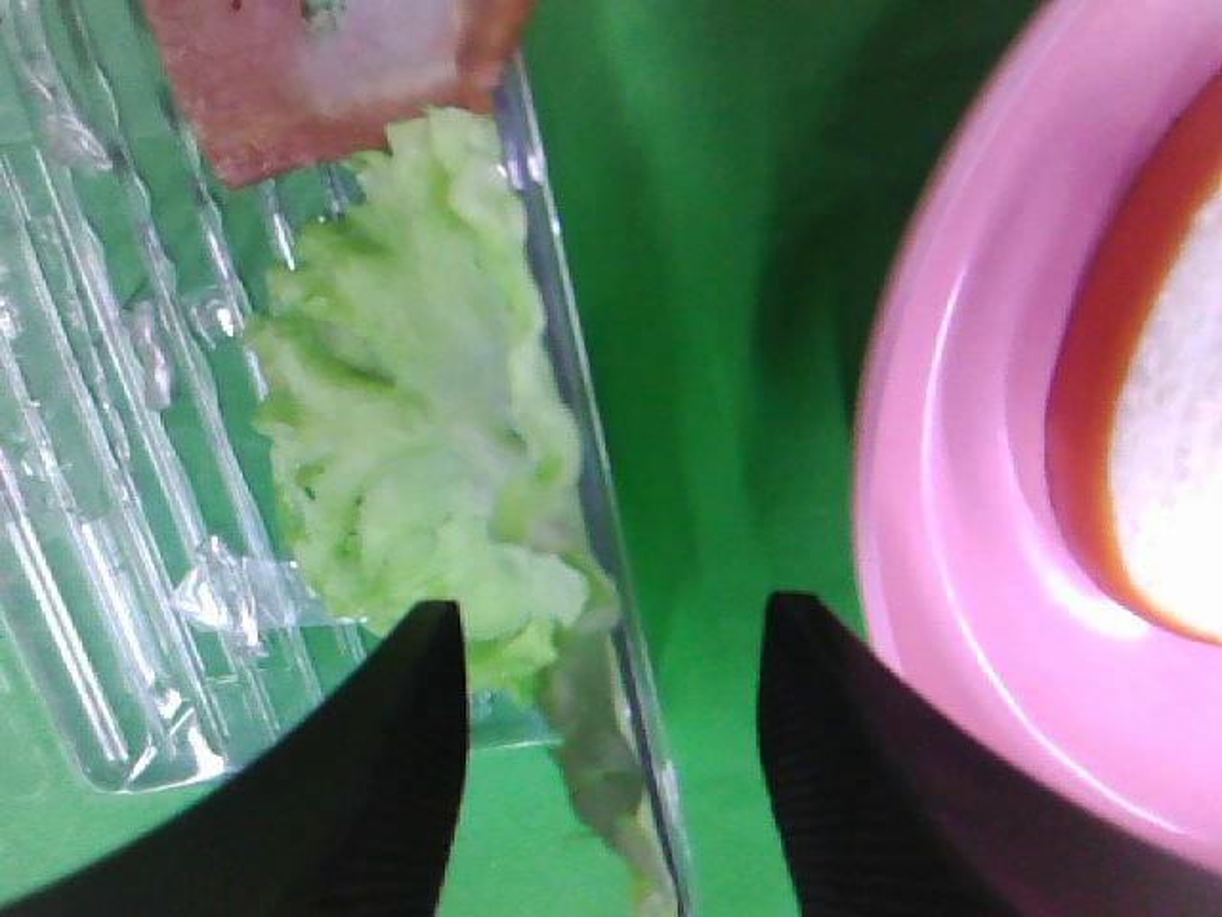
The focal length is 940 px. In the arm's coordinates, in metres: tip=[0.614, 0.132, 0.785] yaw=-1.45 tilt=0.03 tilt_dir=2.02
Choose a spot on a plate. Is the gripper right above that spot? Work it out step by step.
Plate: at (1089, 696)
Where the gripper would land: (610, 486)
Error right in the image ≈ 0.087 m
Error up in the image ≈ -0.032 m
Image right, in the arm's axes = (cos(yaw), sin(yaw)) = (cos(-1.45), sin(-1.45)) = (0.121, -0.993)
Image up, in the arm's axes = (-sin(yaw), cos(yaw)) = (0.993, 0.121)
Move = error right × image right + error up × image up = 0.087 × (0.121, -0.993) + (-0.032) × (0.993, 0.121) = (-0.021, -0.090) m
Goal = tip + move = (0.614, 0.132) + (-0.021, -0.090) = (0.593, 0.042) m
Distance to move = √((-0.021)² + (-0.090)²) = 0.092 m
Lined up (within 0.02 m)? 0.092 ≥ 0.02, so no
